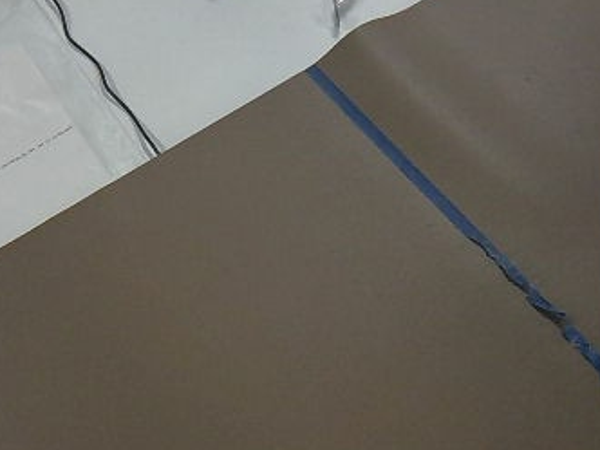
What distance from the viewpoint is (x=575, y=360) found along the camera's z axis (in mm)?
525

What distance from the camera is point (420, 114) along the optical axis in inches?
25.25

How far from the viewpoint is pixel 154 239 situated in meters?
0.600

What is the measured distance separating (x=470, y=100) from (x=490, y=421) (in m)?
0.254

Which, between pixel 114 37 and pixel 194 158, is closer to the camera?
pixel 194 158

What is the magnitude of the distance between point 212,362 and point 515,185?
0.246 meters

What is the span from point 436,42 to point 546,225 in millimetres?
184

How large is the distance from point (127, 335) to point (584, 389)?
0.296 metres

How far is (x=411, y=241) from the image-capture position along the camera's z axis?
583mm

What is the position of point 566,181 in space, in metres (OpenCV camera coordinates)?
(0.186, -0.030, 0.598)

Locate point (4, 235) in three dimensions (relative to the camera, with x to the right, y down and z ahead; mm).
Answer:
(-262, 10, 741)

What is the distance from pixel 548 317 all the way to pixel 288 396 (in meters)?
0.175

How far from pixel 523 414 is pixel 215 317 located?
0.207 meters

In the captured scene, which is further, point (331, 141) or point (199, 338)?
point (331, 141)

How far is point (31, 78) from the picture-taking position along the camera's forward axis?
84.1 cm

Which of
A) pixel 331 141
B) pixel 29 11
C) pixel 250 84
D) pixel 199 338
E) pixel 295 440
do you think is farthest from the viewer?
pixel 29 11

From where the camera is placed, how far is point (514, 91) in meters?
0.646

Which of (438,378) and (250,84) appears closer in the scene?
(438,378)

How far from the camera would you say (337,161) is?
62.5 cm

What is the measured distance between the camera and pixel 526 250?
57.0 centimetres

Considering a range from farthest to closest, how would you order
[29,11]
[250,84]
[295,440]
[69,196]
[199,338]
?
[29,11] → [250,84] → [69,196] → [199,338] → [295,440]

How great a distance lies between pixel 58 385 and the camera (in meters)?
0.543

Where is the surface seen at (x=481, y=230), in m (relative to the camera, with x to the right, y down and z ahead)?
(0.124, 0.004, 0.582)
